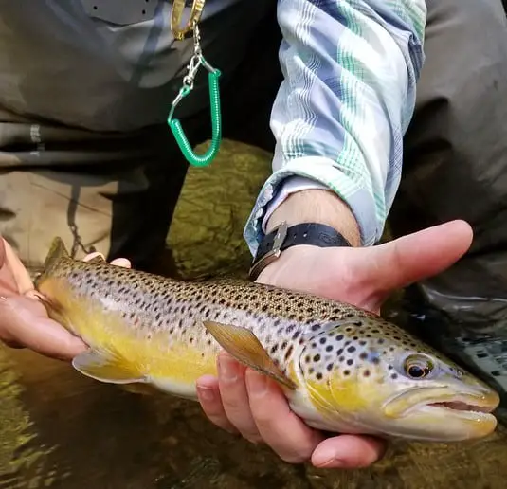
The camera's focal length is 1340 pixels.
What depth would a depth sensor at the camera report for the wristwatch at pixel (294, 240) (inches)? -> 35 in.
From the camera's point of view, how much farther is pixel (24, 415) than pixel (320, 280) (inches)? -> 8 in.
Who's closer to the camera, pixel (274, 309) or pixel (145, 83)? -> Pixel (274, 309).
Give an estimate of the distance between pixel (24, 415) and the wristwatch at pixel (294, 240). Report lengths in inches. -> 11 in.
